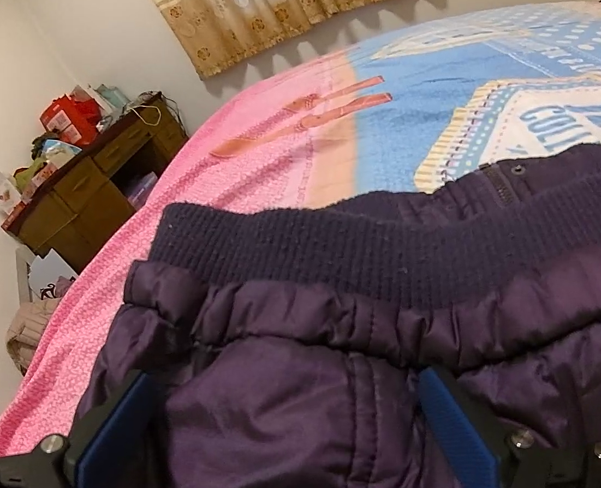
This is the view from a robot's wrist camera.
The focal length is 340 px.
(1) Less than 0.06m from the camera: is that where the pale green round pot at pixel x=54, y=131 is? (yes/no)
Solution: I'd need a view that shows the pale green round pot, and this one doesn't.
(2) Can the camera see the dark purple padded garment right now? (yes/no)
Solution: yes
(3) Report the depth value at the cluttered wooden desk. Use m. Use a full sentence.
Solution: The distance between the lens and the cluttered wooden desk is 1.259m.
